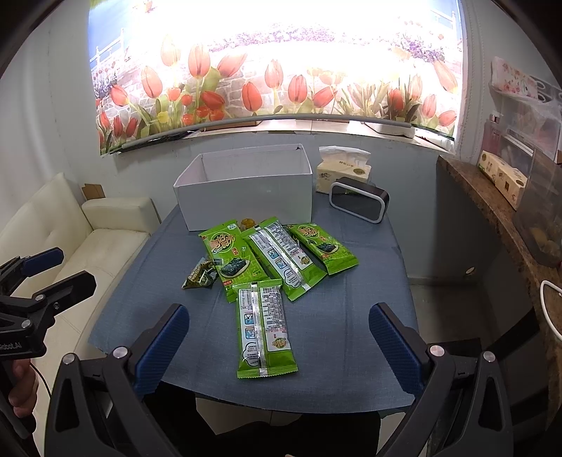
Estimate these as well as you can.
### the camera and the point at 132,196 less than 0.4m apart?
No.

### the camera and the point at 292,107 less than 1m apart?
Yes.

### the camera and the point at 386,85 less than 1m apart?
Yes.

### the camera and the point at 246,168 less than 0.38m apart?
No.

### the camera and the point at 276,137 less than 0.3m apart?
No.

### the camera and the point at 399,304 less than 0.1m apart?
No.

